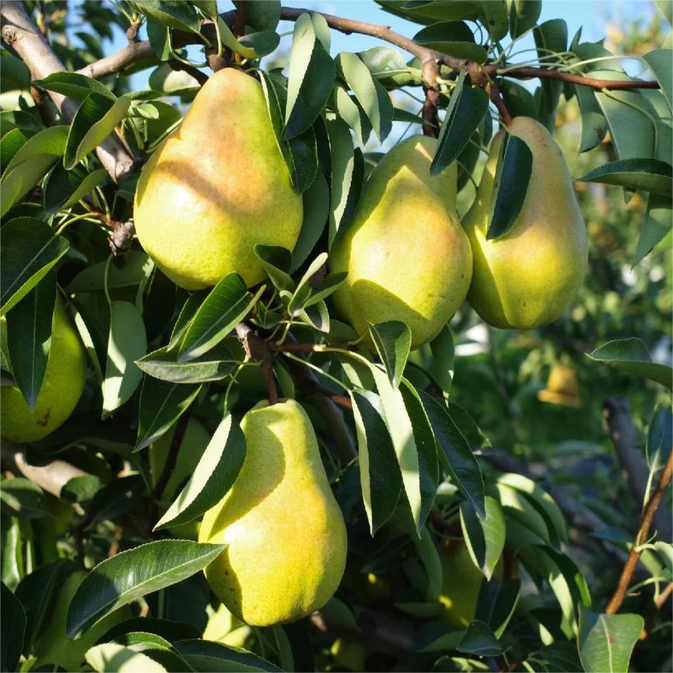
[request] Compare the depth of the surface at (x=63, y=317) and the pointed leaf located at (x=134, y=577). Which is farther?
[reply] surface at (x=63, y=317)
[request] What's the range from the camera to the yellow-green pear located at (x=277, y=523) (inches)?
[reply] 23.7
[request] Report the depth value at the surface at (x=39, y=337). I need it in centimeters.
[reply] 65.2
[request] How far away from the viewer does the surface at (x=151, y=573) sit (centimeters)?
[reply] 58.8
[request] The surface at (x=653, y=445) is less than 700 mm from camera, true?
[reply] No
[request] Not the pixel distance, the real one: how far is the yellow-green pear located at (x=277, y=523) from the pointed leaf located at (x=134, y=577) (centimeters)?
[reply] 6.9
